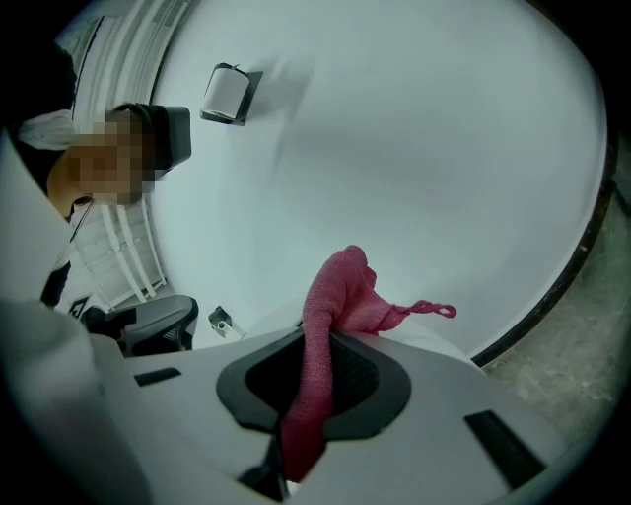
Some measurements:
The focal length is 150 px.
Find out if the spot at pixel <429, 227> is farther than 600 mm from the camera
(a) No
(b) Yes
(a) No
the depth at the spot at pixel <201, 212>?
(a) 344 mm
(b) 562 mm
(b) 562 mm
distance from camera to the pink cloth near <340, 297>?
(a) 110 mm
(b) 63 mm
(a) 110 mm
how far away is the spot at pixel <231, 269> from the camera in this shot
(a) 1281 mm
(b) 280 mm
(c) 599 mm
(c) 599 mm
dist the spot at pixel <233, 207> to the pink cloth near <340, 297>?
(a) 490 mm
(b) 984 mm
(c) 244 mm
(a) 490 mm
